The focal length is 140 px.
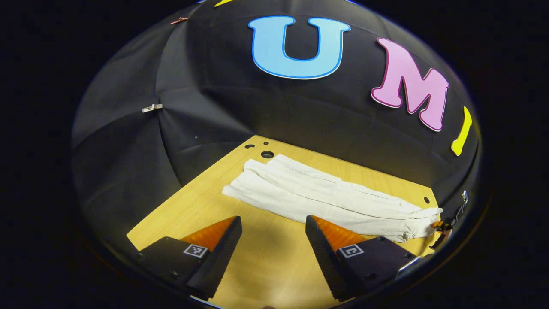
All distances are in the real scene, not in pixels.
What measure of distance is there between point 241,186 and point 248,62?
0.46 meters

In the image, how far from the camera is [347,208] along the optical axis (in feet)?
1.03

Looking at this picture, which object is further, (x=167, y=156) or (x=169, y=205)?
(x=167, y=156)

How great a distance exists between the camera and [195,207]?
30.7 centimetres

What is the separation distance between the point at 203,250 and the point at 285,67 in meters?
0.47

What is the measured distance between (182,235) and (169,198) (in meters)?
0.15

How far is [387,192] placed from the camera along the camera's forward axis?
1.211 feet

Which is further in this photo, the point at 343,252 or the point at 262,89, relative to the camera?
the point at 262,89

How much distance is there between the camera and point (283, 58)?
30.7cm

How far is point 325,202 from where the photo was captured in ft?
1.13

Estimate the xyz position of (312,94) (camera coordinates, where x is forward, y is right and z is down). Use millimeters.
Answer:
(378, 124, -226)

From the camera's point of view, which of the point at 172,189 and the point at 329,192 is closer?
the point at 329,192

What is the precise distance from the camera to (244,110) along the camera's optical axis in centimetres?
54.1

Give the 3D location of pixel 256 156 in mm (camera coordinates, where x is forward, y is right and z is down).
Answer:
(530, -65, -4)

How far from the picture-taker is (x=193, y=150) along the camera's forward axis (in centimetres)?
61.3

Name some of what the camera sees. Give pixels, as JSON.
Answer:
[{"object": "wooden table", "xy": [266, 274]}]

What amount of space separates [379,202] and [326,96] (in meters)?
0.42

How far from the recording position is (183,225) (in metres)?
0.25
